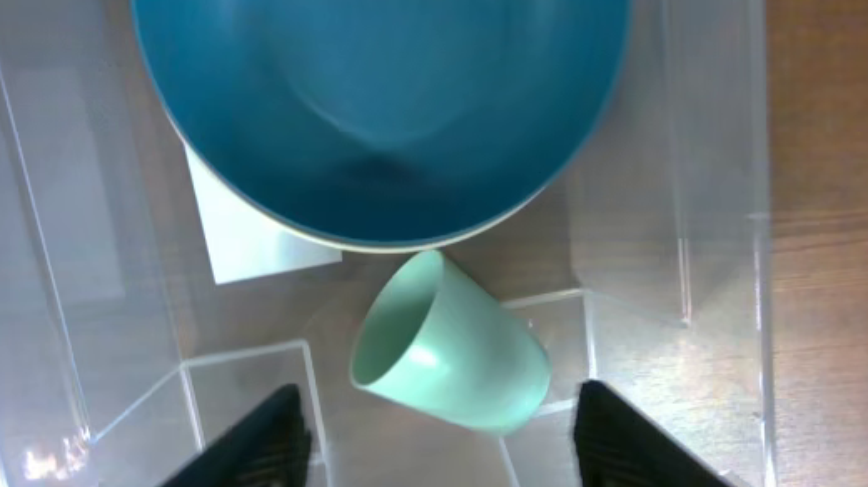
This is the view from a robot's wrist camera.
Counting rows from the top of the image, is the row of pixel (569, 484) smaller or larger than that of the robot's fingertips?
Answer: larger
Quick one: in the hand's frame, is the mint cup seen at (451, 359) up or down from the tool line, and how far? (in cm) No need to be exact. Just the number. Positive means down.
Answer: 11
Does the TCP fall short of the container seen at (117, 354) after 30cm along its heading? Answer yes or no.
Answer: no
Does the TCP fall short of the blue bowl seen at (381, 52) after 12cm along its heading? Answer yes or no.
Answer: yes
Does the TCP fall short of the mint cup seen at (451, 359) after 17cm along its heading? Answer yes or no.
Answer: no
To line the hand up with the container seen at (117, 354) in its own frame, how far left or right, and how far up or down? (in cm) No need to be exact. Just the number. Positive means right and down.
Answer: (-18, 13)
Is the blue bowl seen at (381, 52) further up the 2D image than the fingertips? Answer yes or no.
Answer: yes
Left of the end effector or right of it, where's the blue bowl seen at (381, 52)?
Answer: left
